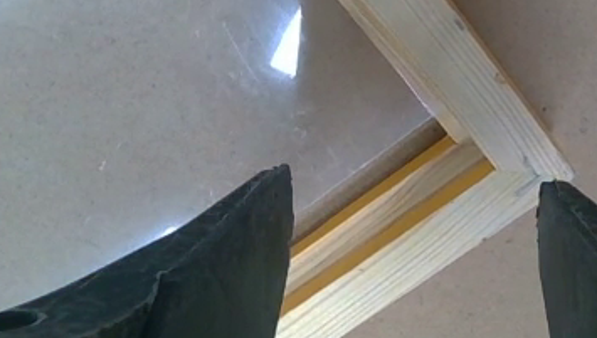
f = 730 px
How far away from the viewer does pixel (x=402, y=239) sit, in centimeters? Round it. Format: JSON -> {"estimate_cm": 18}
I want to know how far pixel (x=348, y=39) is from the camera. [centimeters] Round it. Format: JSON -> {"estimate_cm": 18}
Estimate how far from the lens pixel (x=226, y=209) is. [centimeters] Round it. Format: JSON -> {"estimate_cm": 13}
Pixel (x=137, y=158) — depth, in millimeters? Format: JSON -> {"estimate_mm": 199}
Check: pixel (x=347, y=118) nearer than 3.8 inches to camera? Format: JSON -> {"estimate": false}
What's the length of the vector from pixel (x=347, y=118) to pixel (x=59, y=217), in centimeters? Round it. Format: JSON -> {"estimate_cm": 8}
